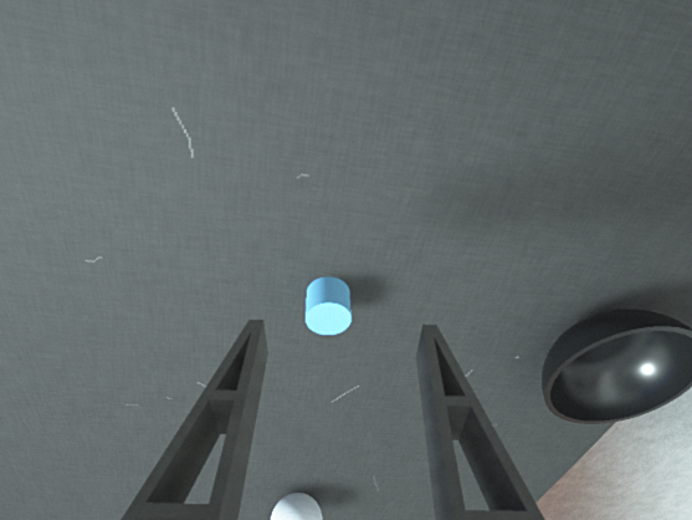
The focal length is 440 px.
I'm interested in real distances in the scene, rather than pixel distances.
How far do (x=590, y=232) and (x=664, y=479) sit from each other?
8.282 ft

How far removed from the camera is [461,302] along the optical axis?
0.755 feet

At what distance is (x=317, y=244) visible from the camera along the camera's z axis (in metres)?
0.203

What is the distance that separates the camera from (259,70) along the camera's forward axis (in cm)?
15.5

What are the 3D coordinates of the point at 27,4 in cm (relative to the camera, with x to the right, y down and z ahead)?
(-10.0, -8.0, 14.0)

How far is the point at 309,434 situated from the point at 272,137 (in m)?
0.213

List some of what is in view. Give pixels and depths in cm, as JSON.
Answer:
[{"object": "bowl", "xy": [621, 366], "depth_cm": 25.8}, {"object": "cap", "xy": [328, 306], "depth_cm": 20.2}]

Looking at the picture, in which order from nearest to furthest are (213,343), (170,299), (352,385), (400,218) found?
(400,218) → (170,299) → (213,343) → (352,385)

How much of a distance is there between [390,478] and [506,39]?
0.316m

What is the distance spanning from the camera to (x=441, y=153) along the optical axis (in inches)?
6.98

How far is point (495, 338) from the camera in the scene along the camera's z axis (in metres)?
0.249

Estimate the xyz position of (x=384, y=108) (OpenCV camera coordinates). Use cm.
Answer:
(1.4, -5.6, 16.5)

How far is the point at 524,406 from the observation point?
292 millimetres

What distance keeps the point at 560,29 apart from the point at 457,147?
5.1cm

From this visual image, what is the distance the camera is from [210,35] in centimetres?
14.8

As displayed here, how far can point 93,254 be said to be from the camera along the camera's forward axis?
7.94 inches

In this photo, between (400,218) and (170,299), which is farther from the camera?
(170,299)
